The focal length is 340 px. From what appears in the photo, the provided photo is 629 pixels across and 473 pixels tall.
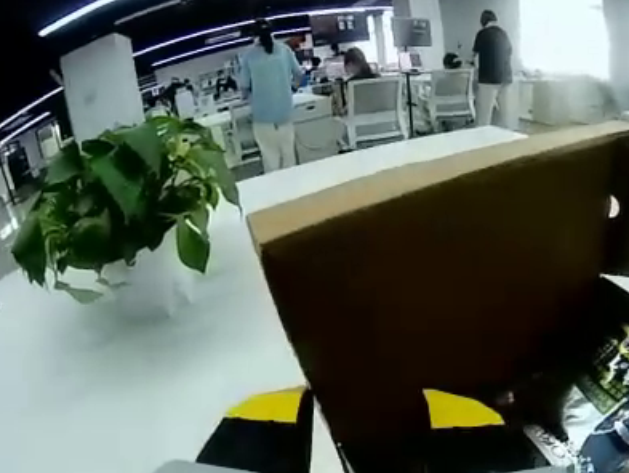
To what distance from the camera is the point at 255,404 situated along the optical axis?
0.091 meters

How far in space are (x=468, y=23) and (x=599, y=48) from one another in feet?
8.369

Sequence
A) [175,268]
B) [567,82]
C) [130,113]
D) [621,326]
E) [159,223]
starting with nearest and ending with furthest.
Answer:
[621,326], [159,223], [175,268], [567,82], [130,113]

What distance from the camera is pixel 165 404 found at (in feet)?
1.116

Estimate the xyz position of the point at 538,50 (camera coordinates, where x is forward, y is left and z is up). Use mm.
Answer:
(3607, -3185, 2796)

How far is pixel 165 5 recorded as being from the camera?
12.278 ft

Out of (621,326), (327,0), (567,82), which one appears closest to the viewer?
(621,326)

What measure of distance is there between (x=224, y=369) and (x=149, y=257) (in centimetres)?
18.0

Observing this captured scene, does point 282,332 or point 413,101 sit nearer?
point 282,332

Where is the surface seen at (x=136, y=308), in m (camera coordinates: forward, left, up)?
(0.466, 0.280, -0.109)

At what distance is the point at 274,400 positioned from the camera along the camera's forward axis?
9.4cm

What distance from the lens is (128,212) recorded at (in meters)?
0.319

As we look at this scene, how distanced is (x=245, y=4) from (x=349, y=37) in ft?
10.575

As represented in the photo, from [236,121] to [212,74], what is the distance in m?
3.379

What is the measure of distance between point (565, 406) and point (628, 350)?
0.090 metres

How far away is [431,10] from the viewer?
185.95 inches

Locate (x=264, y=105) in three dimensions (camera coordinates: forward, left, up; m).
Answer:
(2.530, 0.418, 1.033)

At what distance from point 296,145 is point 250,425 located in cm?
299.8

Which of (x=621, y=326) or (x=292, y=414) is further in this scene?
(x=621, y=326)

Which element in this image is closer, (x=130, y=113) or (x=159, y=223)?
(x=159, y=223)

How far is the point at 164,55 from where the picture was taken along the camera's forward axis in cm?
525.0

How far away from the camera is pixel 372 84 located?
7.698ft

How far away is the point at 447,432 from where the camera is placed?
7.5 centimetres
